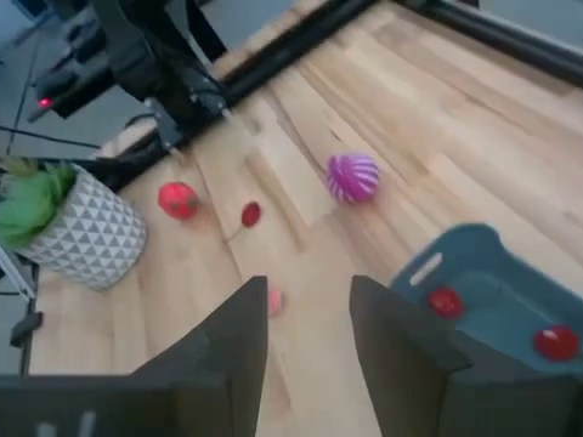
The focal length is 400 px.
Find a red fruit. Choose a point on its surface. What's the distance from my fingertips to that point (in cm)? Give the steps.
Where the fingertips would meet: at (315, 288), depth: about 10.9 cm
Red fruit: at (556, 344), depth: about 26.2 cm
Ahead = object depth - fingertip depth = 26.2 - 10.9 = 15.3 cm
Right of the fingertips: about 17.7 cm
Down from the fingertips: about 6.4 cm
Total distance = sqrt(ahead^2 + right^2 + down^2) = sqrt(15.3^2 + 17.7^2 + 6.4^2) = 24.3 cm
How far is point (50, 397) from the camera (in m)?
0.034
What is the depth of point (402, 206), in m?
0.400
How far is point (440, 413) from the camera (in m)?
0.061
